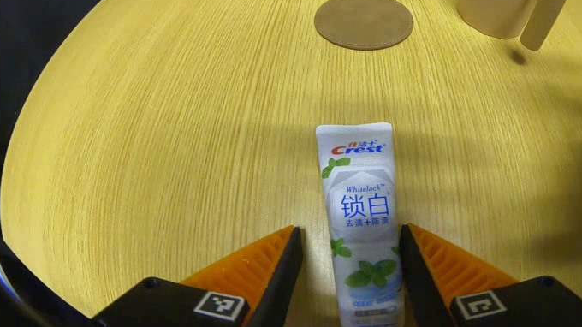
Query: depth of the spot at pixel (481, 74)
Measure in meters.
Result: 0.163 meters.
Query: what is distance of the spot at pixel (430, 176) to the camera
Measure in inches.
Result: Its depth is about 5.8 inches.
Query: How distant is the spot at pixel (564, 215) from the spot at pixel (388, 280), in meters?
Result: It's about 0.134 meters.
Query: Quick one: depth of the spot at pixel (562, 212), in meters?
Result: That's 0.114 meters.
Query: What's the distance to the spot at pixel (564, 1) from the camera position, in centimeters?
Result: Its depth is about 8.1 centimeters.
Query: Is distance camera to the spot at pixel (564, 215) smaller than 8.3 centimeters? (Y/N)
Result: N
